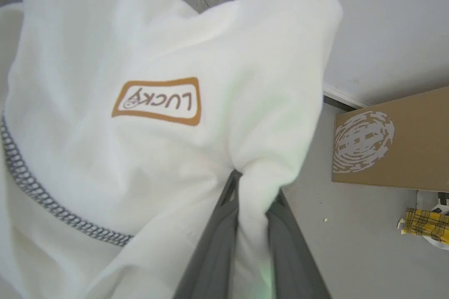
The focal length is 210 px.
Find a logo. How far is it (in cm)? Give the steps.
Position in the image: (364, 135)
Edge pixels: (334, 140), (391, 144)
Size in pixels = √((391 − 334)² + (144 − 140)²) = 57 px
Actual size ≈ 17.3 cm
Depth = focal length × actual size ÷ size in pixels = 210 × 17.3 ÷ 57 = 63.7 cm
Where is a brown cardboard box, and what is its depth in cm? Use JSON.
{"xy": [433, 140], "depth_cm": 48.9}
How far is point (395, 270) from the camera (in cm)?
82.6
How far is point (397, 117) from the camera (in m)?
0.564
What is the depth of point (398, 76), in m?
0.537
